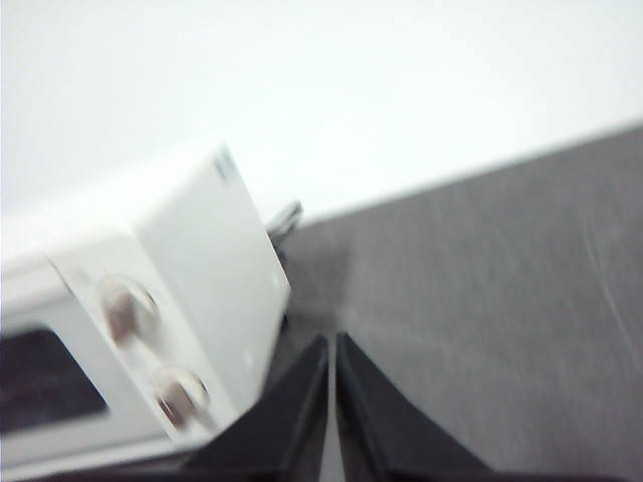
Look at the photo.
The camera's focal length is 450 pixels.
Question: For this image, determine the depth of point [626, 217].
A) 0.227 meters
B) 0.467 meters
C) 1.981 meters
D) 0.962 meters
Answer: B

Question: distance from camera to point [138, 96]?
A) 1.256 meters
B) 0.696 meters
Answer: B

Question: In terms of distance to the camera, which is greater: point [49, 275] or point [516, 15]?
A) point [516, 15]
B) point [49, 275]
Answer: A

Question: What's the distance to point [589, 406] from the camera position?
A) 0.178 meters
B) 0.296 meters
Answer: B

